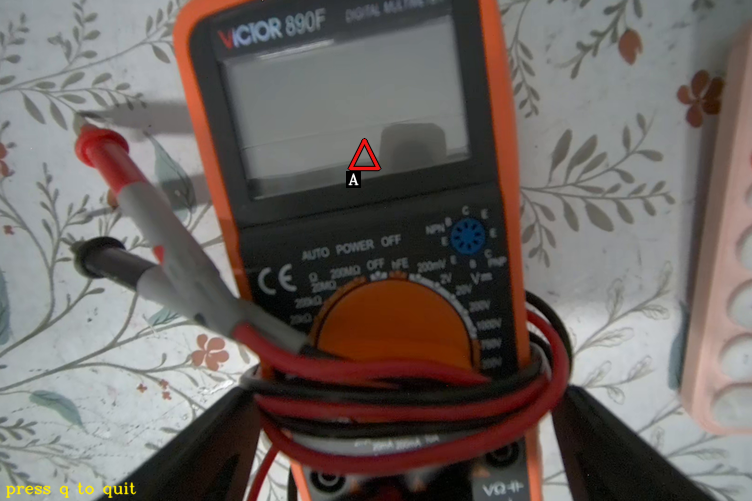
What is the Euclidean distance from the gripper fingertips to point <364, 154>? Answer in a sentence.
The Euclidean distance from the gripper fingertips to point <364, 154> is 2.8 inches.
